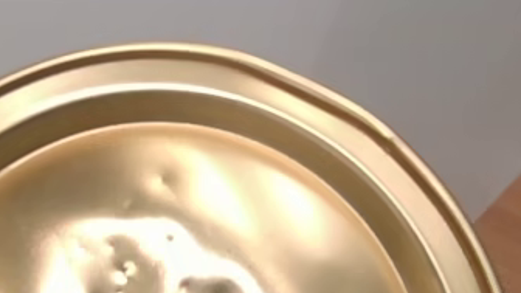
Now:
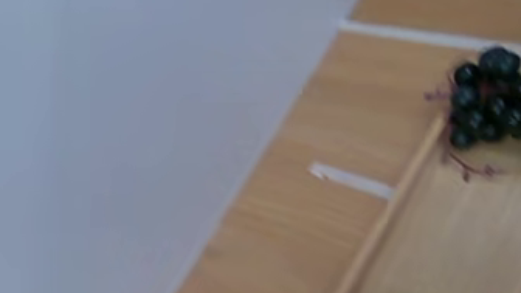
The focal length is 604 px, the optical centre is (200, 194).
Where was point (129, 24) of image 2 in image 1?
hidden
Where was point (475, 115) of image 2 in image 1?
out of view
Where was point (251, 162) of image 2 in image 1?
hidden
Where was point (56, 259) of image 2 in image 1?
out of view
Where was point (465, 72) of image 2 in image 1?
out of view
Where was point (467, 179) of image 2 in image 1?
out of view
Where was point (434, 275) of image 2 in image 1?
out of view
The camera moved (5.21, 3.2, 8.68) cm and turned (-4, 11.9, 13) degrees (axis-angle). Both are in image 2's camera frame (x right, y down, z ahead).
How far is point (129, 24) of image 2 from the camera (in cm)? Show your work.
Same point in image 1: hidden, so can't triangulate
Depth by eye ≈ 42.0 cm
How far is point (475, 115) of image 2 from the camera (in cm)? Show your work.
Same point in image 1: out of view, so can't triangulate
Depth by eye ≈ 45.6 cm
